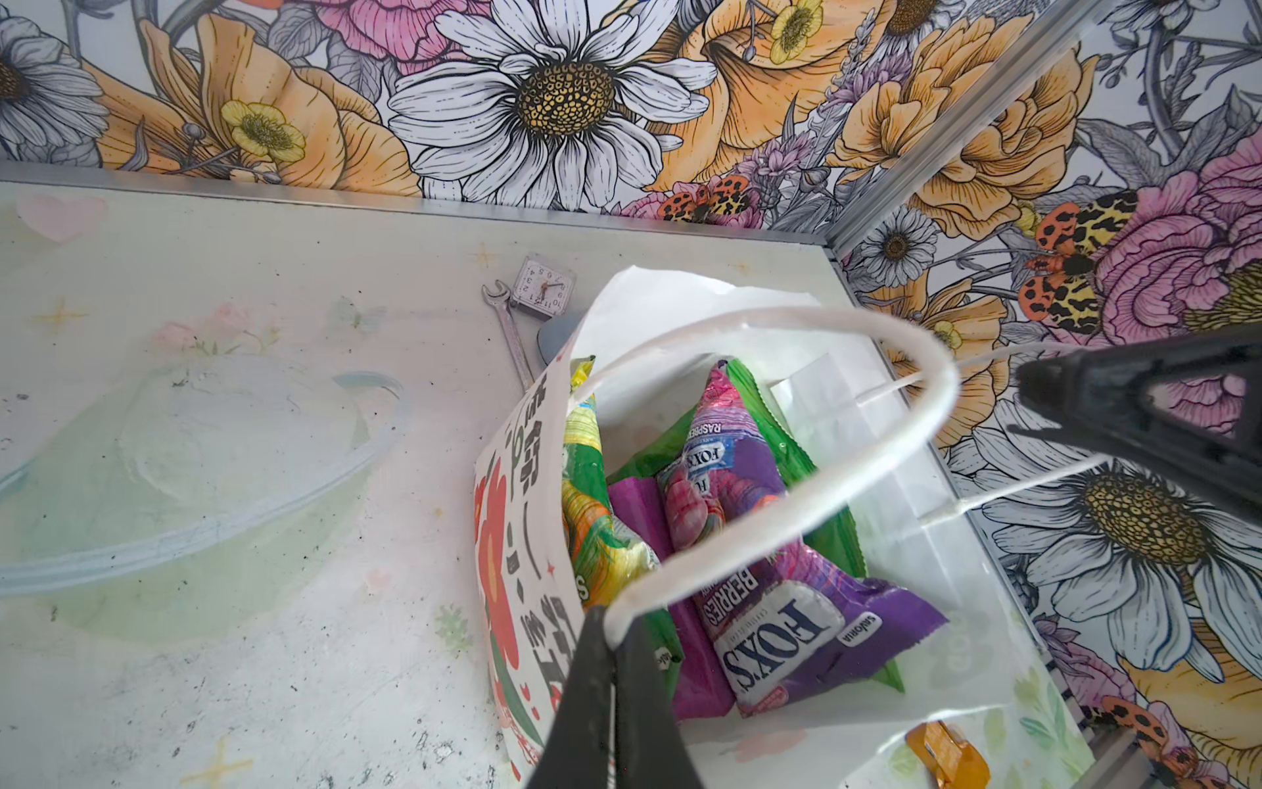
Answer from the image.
> Any idea how wide the small square clock @ (545, 283) is (cm)? Number only.
5.8
> Measure how far the green packet @ (611, 557) and the handle @ (685, 579) are from each other. Measure in cm. Number only.
10.7
> What depth does the camera see the metal wrench @ (497, 300) at (cm)? Number only.
47.1
> Can you measure the small square clock @ (545, 283) to the metal wrench @ (497, 300) (cm)? Number only.
5.4
